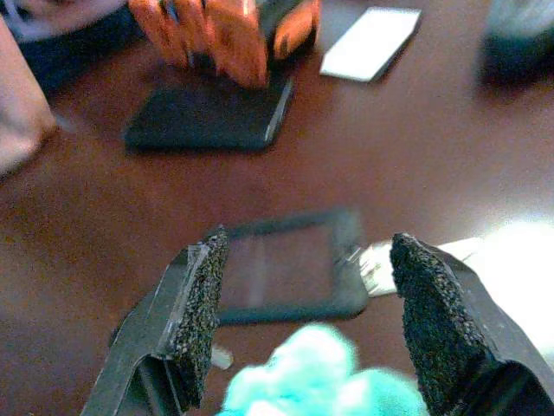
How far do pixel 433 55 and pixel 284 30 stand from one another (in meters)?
0.14

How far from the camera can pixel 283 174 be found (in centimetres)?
26.7

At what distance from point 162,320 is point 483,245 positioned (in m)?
0.17

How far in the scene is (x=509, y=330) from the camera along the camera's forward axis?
0.07m

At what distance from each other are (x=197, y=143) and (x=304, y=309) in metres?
0.20

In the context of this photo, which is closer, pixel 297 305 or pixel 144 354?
pixel 144 354

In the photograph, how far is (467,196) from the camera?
0.20 metres

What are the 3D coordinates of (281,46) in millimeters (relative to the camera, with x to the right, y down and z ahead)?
(4, -149, 330)

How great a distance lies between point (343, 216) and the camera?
0.717 feet

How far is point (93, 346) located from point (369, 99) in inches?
10.87

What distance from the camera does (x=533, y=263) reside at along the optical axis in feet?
0.54

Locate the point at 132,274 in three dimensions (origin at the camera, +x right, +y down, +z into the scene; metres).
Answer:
(-0.101, 0.049, 0.243)

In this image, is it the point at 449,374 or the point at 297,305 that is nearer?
the point at 449,374

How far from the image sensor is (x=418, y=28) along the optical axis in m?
0.36

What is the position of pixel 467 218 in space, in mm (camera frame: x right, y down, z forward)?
(105, 8, 192)

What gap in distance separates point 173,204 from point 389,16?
1.000 ft

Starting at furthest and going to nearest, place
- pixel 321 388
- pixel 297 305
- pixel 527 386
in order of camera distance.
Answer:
pixel 297 305
pixel 321 388
pixel 527 386

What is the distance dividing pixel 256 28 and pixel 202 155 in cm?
12.1

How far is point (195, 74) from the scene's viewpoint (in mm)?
412

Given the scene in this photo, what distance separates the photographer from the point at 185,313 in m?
0.07

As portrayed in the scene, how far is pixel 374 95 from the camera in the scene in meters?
0.30

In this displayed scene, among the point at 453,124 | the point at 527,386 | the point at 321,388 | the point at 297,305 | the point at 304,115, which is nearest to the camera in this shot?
the point at 527,386

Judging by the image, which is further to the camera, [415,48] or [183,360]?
[415,48]
